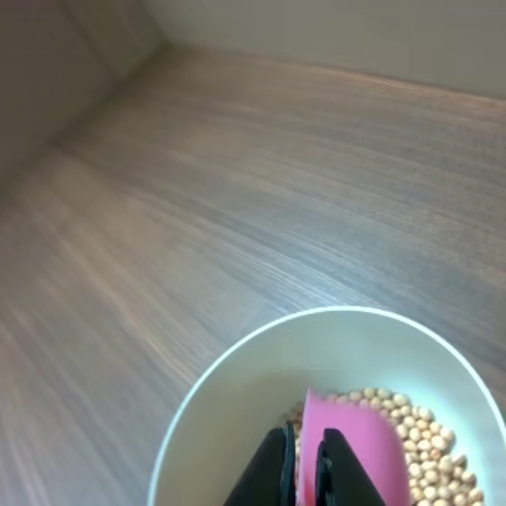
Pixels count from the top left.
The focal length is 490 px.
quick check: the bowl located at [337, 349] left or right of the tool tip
right
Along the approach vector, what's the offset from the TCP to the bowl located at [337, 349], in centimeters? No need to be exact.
16
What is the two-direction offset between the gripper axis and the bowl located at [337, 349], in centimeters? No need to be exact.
right: 2; down: 8
